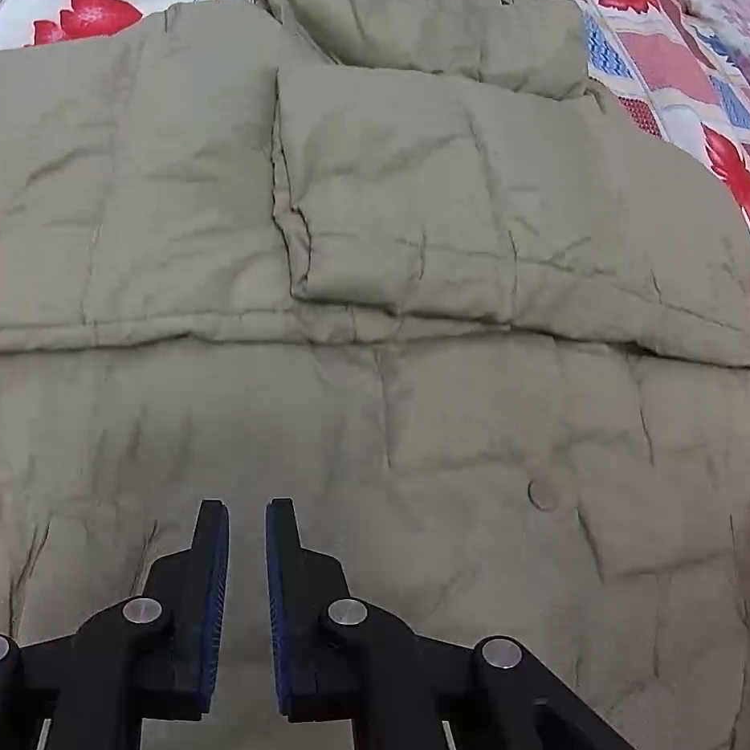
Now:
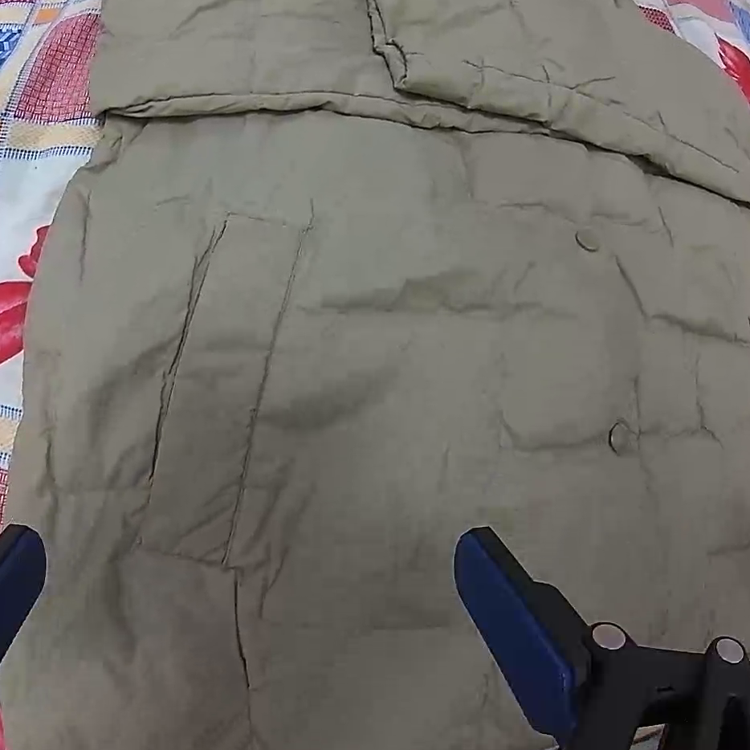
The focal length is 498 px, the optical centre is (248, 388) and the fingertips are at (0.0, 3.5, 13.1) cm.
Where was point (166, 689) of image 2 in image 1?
out of view
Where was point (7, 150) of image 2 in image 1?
out of view
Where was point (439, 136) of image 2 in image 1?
[353, 356]
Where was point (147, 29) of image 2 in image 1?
out of view
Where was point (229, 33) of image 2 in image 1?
[71, 216]
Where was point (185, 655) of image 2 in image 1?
out of view
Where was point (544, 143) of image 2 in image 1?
[501, 347]
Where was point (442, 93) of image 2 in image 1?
[362, 298]
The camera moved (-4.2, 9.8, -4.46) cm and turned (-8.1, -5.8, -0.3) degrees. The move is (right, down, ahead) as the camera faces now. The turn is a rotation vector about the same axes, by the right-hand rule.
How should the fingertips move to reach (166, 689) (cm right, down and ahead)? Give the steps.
Same point in image 1: out of view, so can't triangulate
Estimated depth ≈ 17.1 cm
Right of the camera ≈ -3.3 cm
Down from the camera ≈ 12.0 cm
From the fingertips = (right, down, depth) - fingertips = (-3.3, 12.0, 17.1) - (0.0, 3.5, 13.1) = (-3.3, 8.5, 4.0) cm
Between the fingers? no
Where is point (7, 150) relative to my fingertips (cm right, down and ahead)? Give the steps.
Same point in image 1: out of view, so can't triangulate
Estimated depth ≈ 24.1 cm
Right of the camera ≈ -14.0 cm
Down from the camera ≈ -13.9 cm
From the fingertips = (right, down, depth) - fingertips = (-14.0, -13.9, 24.1) - (0.0, 3.5, 13.1) = (-14.0, -17.4, 11.0) cm
Between the fingers? no
